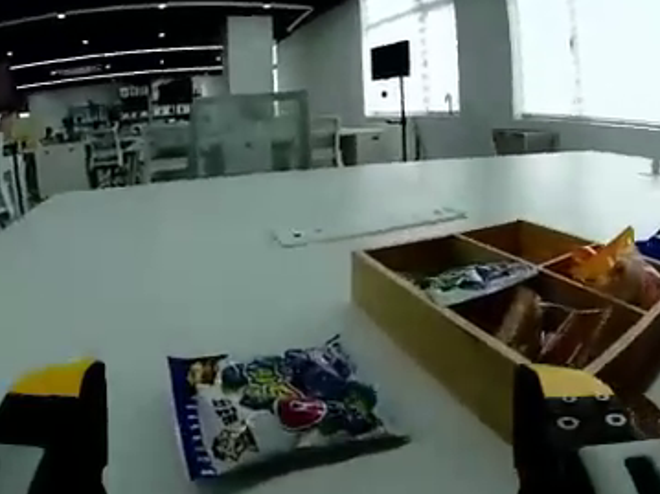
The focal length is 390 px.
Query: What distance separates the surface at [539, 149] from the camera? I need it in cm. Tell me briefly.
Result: 226.4 centimetres from the camera.
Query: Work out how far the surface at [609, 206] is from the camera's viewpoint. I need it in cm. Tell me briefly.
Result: 58.3 centimetres.
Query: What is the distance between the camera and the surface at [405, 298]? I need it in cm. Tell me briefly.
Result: The camera is 24.2 centimetres from the surface at [405, 298].
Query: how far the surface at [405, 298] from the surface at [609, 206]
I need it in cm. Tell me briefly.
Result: approx 59.3 centimetres
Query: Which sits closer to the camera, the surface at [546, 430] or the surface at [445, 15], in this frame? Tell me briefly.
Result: I'd say the surface at [546, 430].
